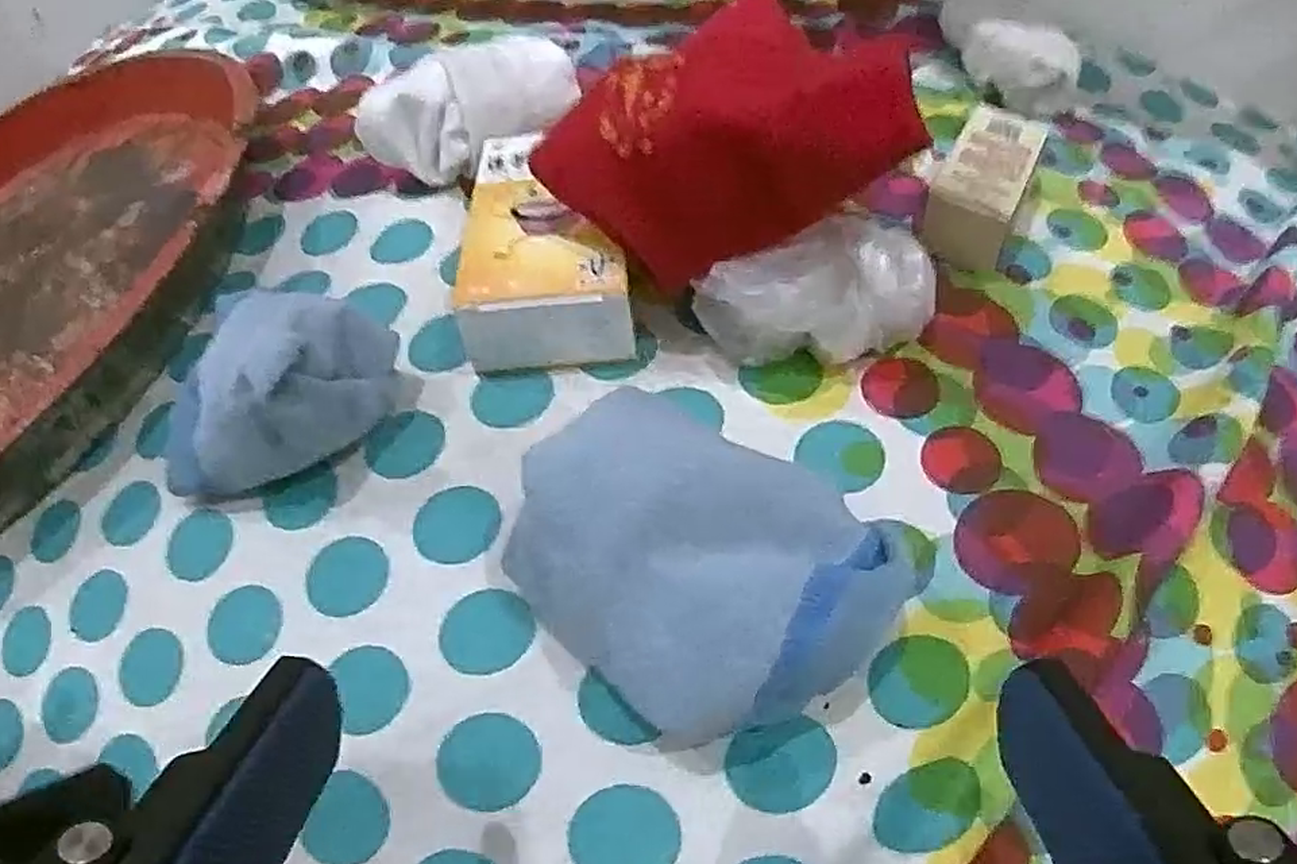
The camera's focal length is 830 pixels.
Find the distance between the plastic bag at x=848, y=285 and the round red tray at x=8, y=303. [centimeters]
37.4
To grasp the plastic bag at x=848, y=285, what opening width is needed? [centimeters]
3.7
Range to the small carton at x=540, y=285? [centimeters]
23.1
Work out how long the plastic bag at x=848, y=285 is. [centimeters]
6.7
